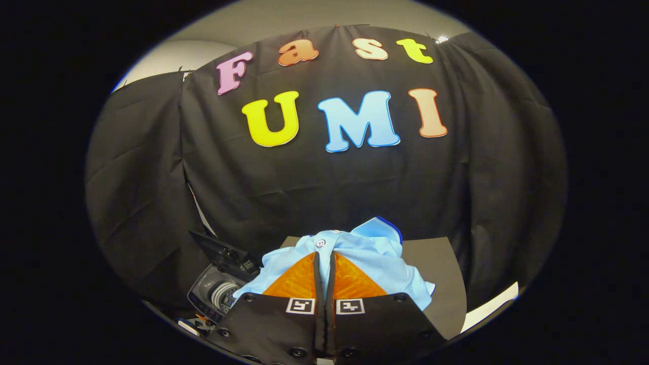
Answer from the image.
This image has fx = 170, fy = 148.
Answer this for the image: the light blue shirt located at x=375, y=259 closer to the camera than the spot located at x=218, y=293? Yes.
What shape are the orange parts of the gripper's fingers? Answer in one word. Triangular
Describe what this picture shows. A black gripper with orange fingers is at a light blue piece of clothing, in front of a black curtain with colourful letters spelling "Fast UMI".
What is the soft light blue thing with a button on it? It is a piece of clothing that looks like a shirt.
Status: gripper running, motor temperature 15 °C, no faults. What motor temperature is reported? 15 °C
